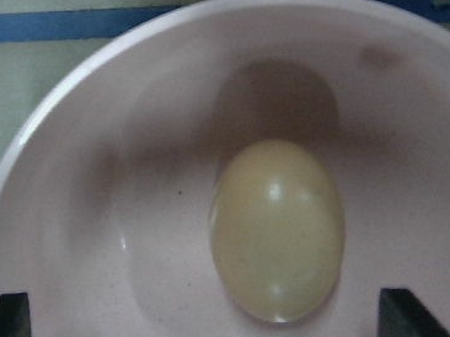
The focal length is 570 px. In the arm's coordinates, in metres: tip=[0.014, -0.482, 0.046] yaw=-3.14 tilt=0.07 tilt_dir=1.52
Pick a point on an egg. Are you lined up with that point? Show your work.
Egg: pixel (277, 213)
Where the gripper would land: (191, 242)
Gap right in the image ≈ 0.024 m
Gap up in the image ≈ 0.022 m
Image right, in the arm's axes = (cos(yaw), sin(yaw)) = (cos(-3.14), sin(-3.14)) = (-1.000, -0.002)
Image up, in the arm's axes = (-sin(yaw), cos(yaw)) = (0.002, -1.000)
Move = gap right × image right + gap up × image up = 0.024 × (-1.000, -0.002) + 0.022 × (0.002, -1.000) = (-0.024, -0.022) m
New position = tip + move = (0.014, -0.482) + (-0.024, -0.022) = (-0.010, -0.504) m
Distance to move = √((-0.024)² + (-0.022)²) = 0.033 m
Lined up (within 0.02 m)? 0.033 ≥ 0.02, so no
